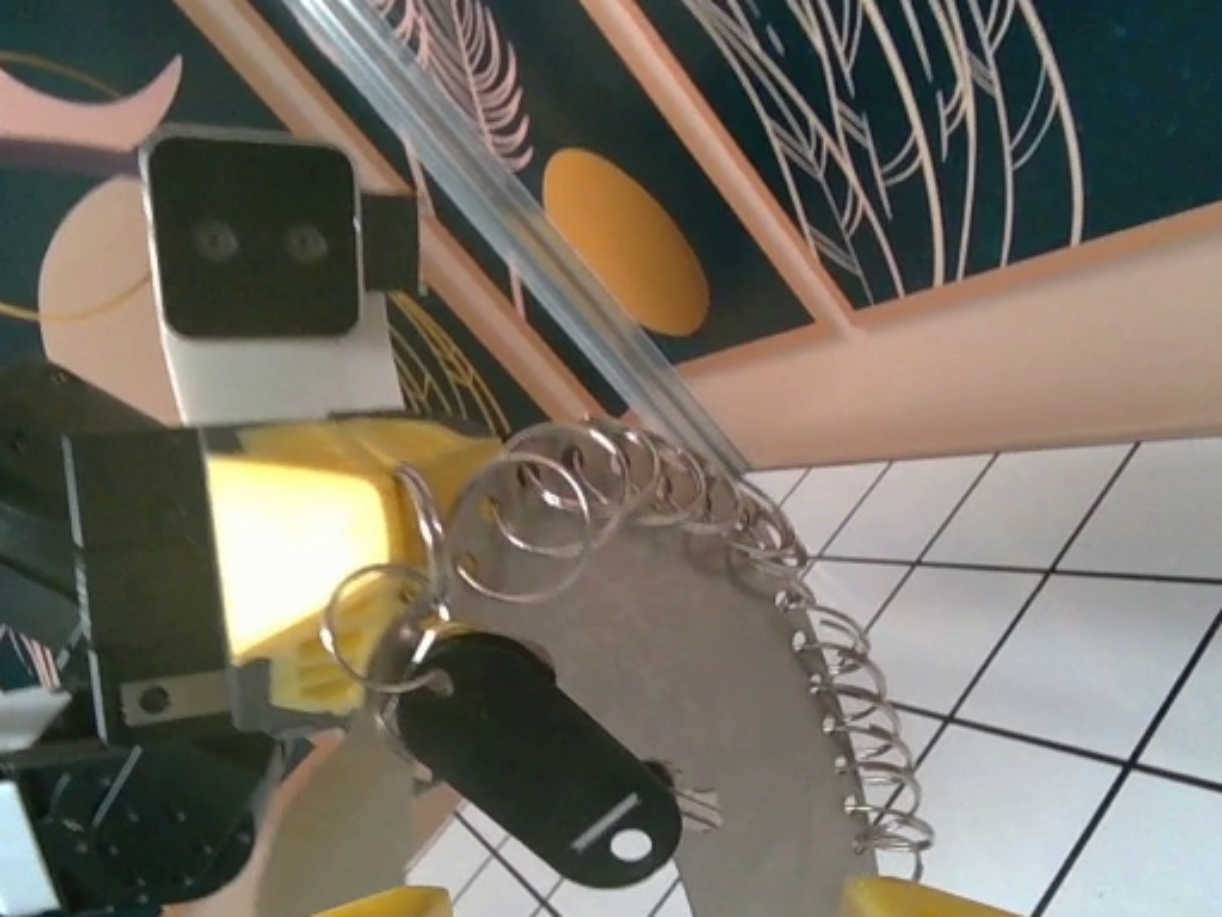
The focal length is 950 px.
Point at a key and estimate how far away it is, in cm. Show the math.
Pixel: (495, 727)
Endpoints: (421, 661), (669, 859)
Size in the image = √((669 − 421)² + (859 − 661)²) = 317 px
Physical size ≈ 4.6 cm
Distance from the camera = focal length × physical size ÷ size in the image = 950 × 4.6 ÷ 317 = 13.8 cm
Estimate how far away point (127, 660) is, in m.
0.196
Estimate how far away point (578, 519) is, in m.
0.151
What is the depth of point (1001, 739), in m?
0.438
